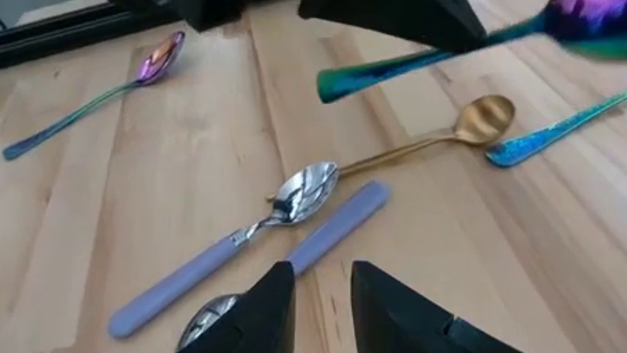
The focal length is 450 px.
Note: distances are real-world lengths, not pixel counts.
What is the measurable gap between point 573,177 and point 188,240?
0.244 meters

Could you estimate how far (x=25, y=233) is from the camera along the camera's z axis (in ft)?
1.047

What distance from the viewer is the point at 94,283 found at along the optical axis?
10.86 inches

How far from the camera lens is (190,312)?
9.87 inches

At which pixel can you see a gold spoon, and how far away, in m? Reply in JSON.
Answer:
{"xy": [454, 132], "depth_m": 0.328}

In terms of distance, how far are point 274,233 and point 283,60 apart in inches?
8.48

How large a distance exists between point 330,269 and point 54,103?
1.201ft

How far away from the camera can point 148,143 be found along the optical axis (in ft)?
1.235

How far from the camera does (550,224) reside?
260mm

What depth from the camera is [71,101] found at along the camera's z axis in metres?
0.452

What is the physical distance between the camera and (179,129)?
0.384 m

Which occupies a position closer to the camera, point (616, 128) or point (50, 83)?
point (616, 128)

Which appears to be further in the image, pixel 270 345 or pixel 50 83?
pixel 50 83

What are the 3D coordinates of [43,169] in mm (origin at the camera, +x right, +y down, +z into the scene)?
(-233, -6, 373)

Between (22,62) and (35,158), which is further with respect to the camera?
(22,62)

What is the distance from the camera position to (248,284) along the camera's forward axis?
259 millimetres

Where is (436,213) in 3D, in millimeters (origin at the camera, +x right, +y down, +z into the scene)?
(74, 23, 277)

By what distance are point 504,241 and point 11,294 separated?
309mm
